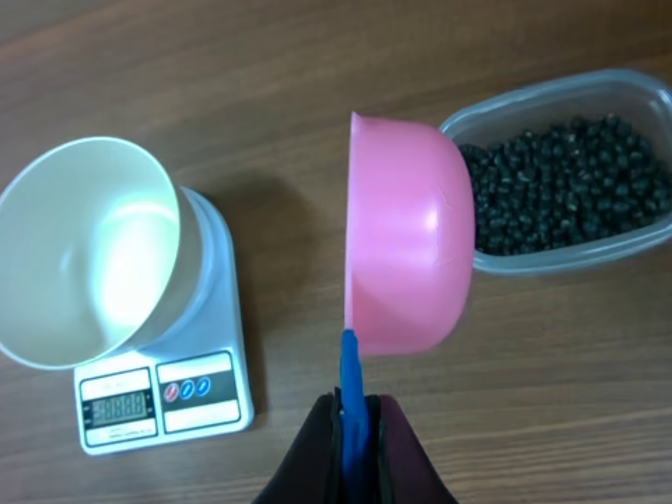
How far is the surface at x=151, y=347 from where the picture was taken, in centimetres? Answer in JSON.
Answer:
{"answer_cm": 38}
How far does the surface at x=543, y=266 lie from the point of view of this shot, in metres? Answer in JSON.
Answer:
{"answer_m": 0.27}
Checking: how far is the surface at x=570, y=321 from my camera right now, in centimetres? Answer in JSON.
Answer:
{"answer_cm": 32}
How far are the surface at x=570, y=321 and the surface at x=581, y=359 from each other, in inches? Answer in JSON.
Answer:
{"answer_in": 1}
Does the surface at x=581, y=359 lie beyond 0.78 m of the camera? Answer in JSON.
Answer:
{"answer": false}
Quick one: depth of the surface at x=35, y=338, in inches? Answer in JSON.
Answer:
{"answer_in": 13}
